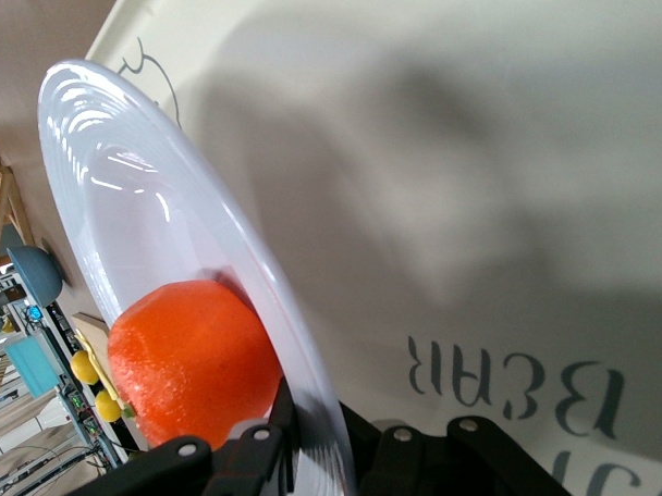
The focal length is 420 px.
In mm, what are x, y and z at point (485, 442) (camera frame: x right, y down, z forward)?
(38, 48, 104)

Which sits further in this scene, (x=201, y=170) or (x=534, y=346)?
(x=534, y=346)

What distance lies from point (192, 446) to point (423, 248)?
0.310 ft

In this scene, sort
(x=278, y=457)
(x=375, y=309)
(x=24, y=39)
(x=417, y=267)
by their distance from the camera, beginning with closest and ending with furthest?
(x=278, y=457) → (x=417, y=267) → (x=375, y=309) → (x=24, y=39)

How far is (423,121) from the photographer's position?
0.128 m

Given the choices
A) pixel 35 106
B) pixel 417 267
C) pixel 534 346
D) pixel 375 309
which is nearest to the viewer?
pixel 534 346

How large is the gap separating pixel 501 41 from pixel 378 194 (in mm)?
65

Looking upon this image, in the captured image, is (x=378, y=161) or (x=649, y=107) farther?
(x=378, y=161)

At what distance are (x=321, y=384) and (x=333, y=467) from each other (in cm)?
2.1

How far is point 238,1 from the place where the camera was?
0.530 feet

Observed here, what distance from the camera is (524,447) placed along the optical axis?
15.3 centimetres

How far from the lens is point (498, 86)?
0.108 meters

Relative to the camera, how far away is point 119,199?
204mm

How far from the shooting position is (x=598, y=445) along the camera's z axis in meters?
0.131

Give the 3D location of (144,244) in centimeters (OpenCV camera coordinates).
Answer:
(-9.7, -0.2, 21.8)

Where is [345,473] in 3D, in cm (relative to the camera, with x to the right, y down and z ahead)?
(0.3, 5.0, 9.3)

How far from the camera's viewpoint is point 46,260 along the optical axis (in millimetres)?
814

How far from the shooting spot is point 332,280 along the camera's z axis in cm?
19.5

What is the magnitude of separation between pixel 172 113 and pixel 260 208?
81 mm

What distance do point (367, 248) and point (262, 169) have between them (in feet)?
0.215

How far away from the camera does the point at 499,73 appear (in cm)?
10.6

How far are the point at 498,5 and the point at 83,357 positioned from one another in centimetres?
112.0
